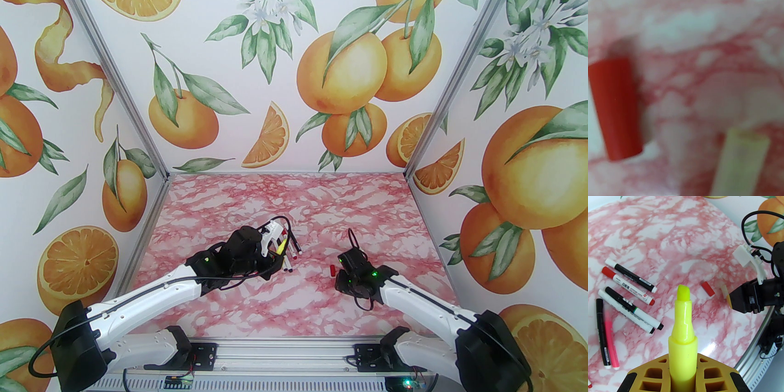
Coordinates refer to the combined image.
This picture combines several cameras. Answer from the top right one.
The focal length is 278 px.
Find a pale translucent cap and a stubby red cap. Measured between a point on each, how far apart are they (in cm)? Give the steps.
Pale translucent cap: pixel (740, 176), depth ≈ 9.8 cm
Stubby red cap: pixel (613, 108), depth ≈ 9.7 cm
Gap across the image ≈ 5.3 cm
Depth gap = 9.8 − 9.7 = 0.1 cm
Distance = √(gap across the image² + depth gap²) = √(5.3² + 0.1²) = 5.3 cm
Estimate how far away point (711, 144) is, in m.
0.106
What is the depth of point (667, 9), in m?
0.101
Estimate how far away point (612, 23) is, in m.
0.106
